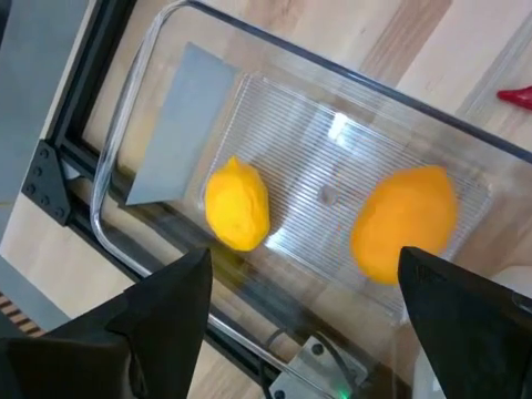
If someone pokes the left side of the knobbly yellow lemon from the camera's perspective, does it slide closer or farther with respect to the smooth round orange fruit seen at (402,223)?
closer
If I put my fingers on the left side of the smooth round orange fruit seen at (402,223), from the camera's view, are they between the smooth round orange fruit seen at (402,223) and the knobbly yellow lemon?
yes
